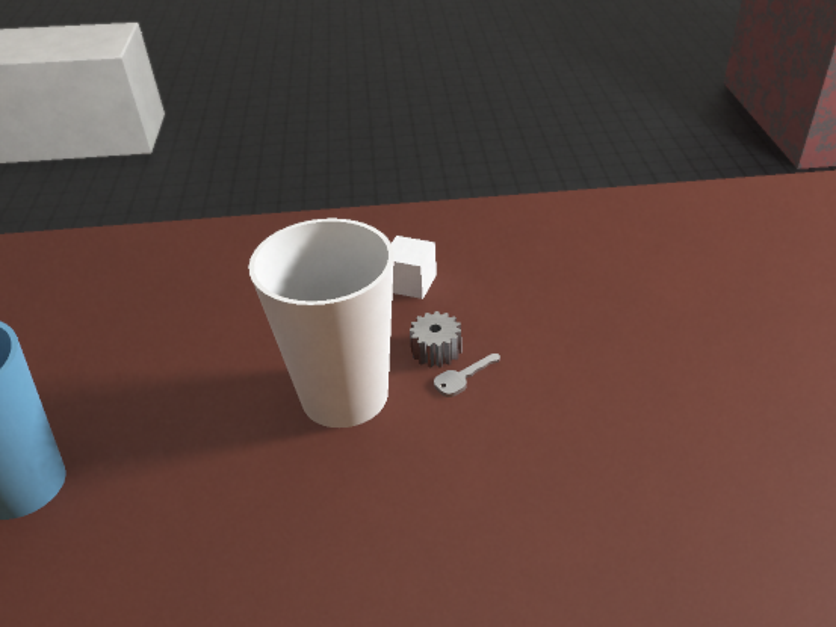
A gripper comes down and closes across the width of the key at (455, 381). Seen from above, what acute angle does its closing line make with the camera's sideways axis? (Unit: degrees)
58

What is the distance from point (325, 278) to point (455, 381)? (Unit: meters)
0.110

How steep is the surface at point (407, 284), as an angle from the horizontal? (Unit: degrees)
90

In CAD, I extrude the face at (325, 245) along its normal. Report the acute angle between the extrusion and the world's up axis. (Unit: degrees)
84

